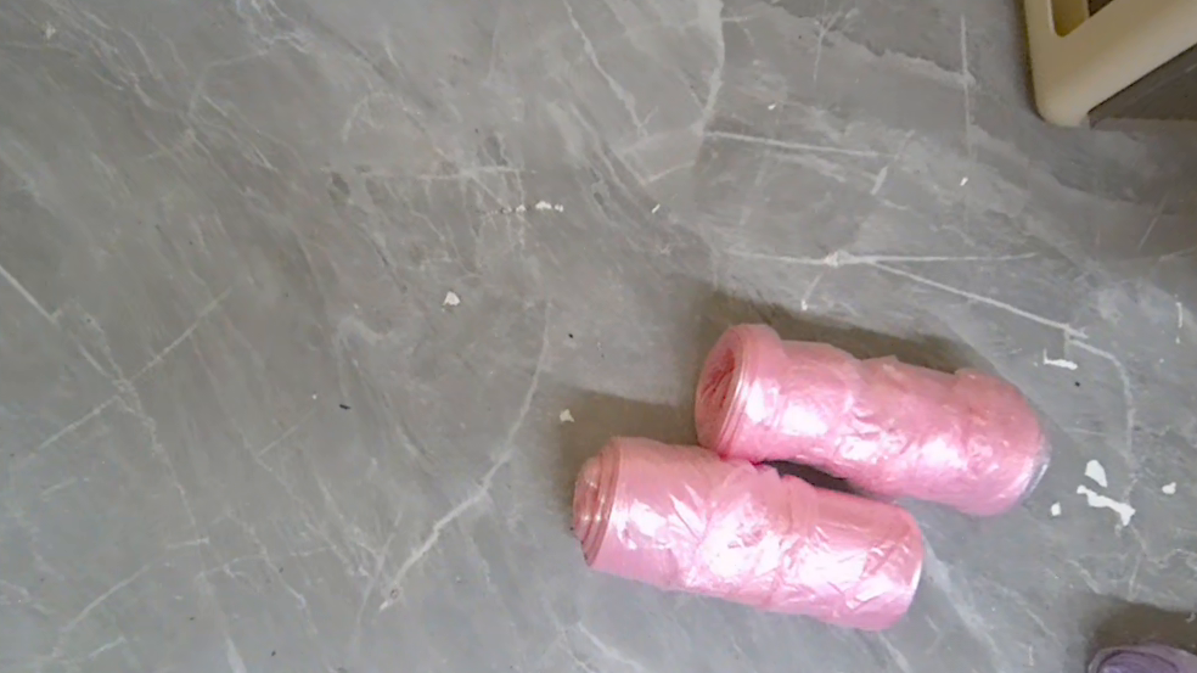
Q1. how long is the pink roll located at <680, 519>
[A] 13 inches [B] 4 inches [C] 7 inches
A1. B

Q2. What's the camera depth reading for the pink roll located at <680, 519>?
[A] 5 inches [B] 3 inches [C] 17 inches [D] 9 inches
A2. D

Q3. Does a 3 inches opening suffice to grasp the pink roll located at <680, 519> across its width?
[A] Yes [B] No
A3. A

